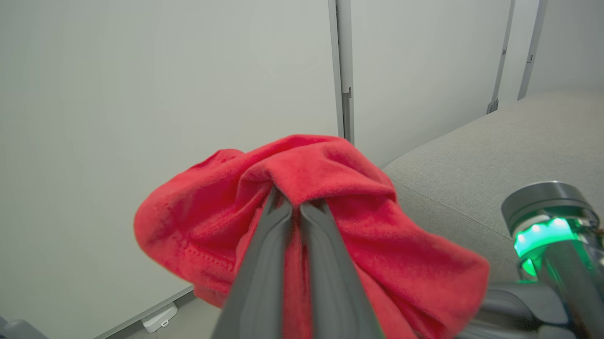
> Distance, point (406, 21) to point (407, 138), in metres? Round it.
~0.48 metres
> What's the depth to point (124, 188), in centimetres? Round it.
About 53 centimetres from the camera.
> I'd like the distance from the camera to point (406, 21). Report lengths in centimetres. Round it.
It's 80 centimetres away.
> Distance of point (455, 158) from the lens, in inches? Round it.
I'd estimate 22 inches.
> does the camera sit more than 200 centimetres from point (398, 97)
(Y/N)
N
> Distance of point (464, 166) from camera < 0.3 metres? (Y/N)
N
